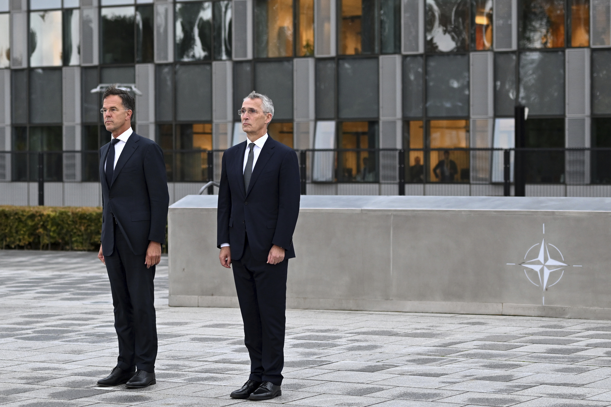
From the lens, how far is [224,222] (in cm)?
1175

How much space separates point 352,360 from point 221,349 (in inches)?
59.2

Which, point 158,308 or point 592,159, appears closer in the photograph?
point 158,308

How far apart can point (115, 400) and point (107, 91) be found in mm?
2186

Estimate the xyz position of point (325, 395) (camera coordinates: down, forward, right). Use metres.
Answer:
(1.21, 11.43, 0.12)

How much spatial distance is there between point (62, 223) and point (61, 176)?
5.60 meters

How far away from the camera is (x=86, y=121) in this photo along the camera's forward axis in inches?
2291

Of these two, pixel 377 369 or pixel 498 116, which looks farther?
pixel 498 116

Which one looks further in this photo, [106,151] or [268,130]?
[268,130]

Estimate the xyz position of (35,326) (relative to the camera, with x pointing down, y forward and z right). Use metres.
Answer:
(1.22, 17.94, -2.68)

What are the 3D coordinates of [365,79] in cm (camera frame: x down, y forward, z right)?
(-356, 5187, 173)

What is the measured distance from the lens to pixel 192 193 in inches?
1763

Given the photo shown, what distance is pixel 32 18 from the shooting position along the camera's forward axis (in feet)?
194

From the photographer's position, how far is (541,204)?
1866 cm

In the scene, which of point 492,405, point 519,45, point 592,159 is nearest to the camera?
point 492,405

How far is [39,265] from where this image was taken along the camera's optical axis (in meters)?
33.0

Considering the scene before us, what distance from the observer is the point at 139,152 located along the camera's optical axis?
1213 centimetres

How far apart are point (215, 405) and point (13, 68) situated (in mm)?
49971

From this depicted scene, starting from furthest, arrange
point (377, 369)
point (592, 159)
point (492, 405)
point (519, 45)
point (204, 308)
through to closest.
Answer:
point (519, 45) > point (592, 159) > point (204, 308) > point (377, 369) > point (492, 405)

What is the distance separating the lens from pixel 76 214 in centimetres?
3931

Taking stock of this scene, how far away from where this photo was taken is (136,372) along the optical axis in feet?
39.8

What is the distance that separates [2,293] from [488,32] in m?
27.4

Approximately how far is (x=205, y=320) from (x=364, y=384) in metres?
6.62
